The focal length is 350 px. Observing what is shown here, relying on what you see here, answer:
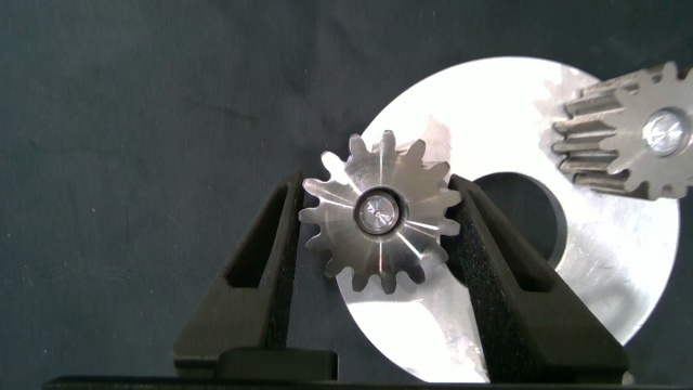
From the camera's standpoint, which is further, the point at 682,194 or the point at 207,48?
the point at 207,48

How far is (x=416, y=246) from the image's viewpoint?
4.16 inches

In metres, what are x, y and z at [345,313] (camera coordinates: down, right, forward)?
(0.051, 0.000, 0.151)

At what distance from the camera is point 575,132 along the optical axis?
126 mm

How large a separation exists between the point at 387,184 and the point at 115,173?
11.7 centimetres

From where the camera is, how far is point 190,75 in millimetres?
143

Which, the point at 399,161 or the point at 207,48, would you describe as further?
the point at 207,48

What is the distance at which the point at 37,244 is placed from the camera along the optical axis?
0.492 feet

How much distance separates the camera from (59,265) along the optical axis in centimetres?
15.0

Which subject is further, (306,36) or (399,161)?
(306,36)

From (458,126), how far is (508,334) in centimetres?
8.2

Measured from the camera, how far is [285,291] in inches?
3.56

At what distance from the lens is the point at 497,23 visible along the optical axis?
5.48 inches

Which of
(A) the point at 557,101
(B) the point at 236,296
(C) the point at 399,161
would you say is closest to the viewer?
(B) the point at 236,296

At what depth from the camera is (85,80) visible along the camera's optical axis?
14.4cm

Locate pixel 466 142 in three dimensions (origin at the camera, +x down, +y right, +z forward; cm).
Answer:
(-2.0, 4.6, 13.6)

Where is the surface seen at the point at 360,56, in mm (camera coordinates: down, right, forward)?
(-56, 6, 141)

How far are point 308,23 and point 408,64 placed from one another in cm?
4.4

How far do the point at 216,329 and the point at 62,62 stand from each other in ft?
0.470

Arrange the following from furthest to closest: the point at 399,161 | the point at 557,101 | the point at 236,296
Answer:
the point at 557,101
the point at 399,161
the point at 236,296

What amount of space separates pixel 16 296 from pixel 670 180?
0.840ft

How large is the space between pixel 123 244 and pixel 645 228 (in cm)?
21.6

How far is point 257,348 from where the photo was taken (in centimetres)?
6.5
